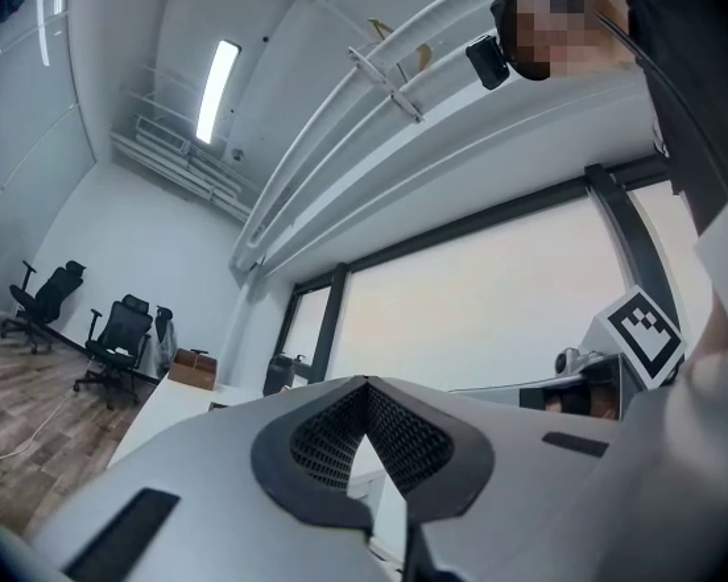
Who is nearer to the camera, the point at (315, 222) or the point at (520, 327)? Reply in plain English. The point at (520, 327) is in front.
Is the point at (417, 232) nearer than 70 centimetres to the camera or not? no
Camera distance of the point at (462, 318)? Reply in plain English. Depth: 84.5 centimetres.
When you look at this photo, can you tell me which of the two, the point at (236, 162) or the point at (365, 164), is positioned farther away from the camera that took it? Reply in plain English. The point at (236, 162) is further away.
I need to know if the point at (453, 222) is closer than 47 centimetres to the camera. no
